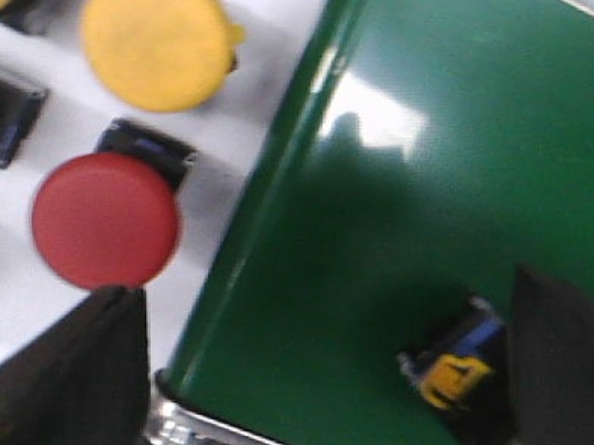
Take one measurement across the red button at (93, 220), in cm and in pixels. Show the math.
Actual size ≈ 3.7 cm
Opposite edges: (32, 224), (178, 215)
Size in pixels = √((178 − 32)² + (224 − 215)²) = 146 px
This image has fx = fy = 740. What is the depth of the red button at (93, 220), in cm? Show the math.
Depth = focal length × actual size ÷ size in pixels = 740 × 3.7 ÷ 146 = 18.8 cm
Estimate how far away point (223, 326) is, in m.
0.207
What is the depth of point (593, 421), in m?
0.095
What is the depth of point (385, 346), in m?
0.214
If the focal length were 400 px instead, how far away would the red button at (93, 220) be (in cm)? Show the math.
Depth = focal length × actual size ÷ size in pixels = 400 × 3.7 ÷ 146 = 10.1 cm
